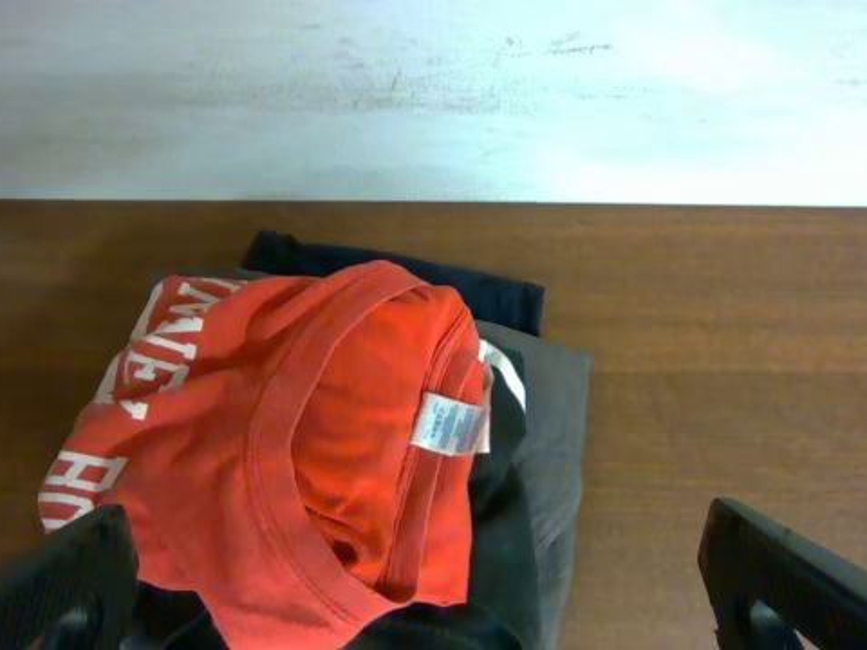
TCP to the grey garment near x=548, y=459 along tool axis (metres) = 0.221
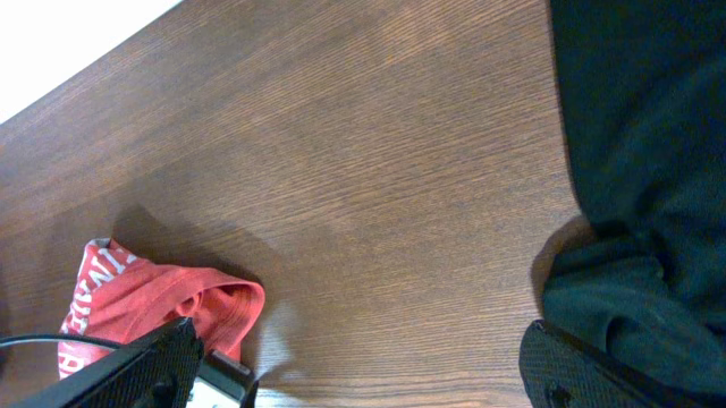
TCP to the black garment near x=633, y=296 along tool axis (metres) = 0.109
